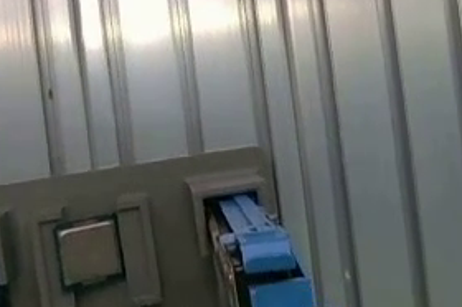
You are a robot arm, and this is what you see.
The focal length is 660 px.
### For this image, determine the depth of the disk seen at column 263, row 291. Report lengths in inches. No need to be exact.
The camera is 9 inches from the disk seen at column 263, row 291.

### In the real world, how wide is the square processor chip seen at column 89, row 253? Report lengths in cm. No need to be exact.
Around 3 centimeters, I'd say.

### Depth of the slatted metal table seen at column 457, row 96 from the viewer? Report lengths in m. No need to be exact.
It's about 0.39 meters away.

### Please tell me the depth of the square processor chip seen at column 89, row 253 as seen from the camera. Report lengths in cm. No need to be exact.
36 centimeters from the camera.

